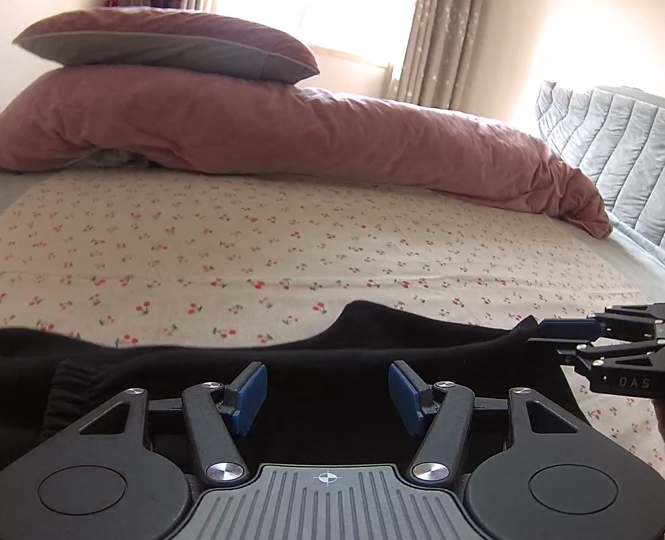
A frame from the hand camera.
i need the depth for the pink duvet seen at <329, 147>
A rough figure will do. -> 0.59 m or so.
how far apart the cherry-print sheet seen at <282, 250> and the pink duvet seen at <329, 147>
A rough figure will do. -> I get 0.29 m.
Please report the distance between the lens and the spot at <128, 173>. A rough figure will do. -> Roughly 0.51 m from the viewpoint.
